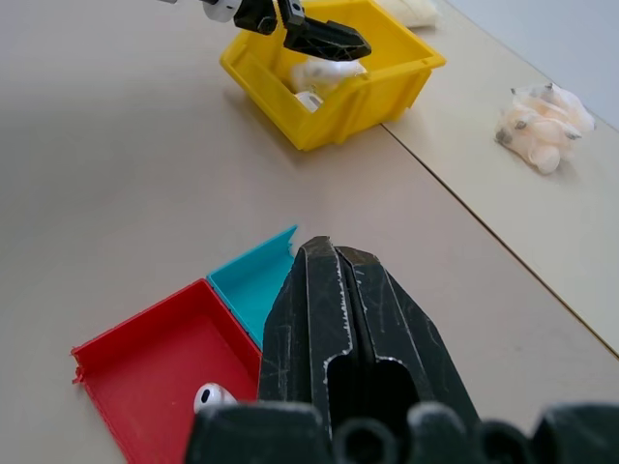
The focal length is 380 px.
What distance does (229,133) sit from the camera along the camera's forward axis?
0.331 m

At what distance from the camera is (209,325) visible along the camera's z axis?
225 mm

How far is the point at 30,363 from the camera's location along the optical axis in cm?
19.1

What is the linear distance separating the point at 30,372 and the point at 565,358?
35.0 centimetres

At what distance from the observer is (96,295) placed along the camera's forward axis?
220mm

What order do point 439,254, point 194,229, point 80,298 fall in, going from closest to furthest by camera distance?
1. point 80,298
2. point 194,229
3. point 439,254

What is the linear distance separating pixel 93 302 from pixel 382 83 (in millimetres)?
278

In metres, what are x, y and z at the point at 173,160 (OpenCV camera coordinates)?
(-0.102, -0.054, 0.297)

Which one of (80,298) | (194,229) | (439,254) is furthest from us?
(439,254)

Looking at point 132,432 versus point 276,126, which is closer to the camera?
point 132,432

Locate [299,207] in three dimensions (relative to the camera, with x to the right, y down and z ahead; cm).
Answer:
(-0.5, -1.8, 30.5)

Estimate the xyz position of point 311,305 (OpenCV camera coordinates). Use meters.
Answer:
(0.001, 0.013, 0.065)

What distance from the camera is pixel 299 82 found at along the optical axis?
362 millimetres

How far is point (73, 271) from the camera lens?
22.4 centimetres

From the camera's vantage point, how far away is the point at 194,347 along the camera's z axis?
216mm

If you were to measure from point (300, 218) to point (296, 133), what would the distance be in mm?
72

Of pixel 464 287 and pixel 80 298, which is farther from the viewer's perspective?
pixel 464 287

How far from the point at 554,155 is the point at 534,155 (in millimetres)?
24

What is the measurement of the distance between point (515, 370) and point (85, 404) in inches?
10.69

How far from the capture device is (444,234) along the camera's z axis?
33.3 centimetres

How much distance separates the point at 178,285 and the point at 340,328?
0.196 meters

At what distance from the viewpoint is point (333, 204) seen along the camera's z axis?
1.039 feet

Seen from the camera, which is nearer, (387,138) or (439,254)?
(439,254)
